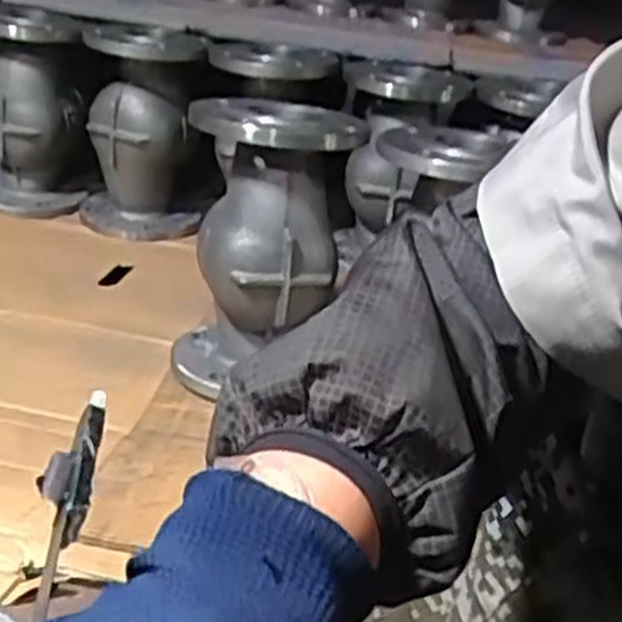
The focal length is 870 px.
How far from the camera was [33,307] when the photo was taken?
106.0 cm

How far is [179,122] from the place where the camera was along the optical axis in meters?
1.270

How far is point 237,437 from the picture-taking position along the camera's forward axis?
0.290 m

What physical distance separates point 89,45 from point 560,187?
101.0 centimetres

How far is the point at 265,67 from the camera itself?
1.124 meters

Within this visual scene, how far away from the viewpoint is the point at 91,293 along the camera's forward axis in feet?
3.623

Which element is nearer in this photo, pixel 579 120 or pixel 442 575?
pixel 442 575

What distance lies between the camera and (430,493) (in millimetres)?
260

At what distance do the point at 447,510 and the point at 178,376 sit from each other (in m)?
0.673

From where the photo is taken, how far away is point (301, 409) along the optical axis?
0.269 meters

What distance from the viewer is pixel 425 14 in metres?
1.545

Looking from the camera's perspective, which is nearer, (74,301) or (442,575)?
(442,575)

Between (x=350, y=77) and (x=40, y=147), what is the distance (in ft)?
1.615

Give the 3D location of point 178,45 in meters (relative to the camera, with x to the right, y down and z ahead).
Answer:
(-0.180, -0.361, 1.179)

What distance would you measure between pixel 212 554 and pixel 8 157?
1.178 meters

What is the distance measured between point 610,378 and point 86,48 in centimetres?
101.7

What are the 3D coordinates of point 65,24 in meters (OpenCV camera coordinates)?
(-0.351, -0.410, 1.247)

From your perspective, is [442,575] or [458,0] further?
[458,0]

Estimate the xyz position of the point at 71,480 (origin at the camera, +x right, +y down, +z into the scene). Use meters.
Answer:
(-0.079, 0.056, 0.295)

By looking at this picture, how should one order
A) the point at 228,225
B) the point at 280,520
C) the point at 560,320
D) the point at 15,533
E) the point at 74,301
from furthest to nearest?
the point at 74,301
the point at 228,225
the point at 15,533
the point at 560,320
the point at 280,520

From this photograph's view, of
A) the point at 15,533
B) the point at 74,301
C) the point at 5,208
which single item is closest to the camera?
the point at 15,533

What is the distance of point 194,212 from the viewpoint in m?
1.380

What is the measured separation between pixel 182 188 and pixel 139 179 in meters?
0.108
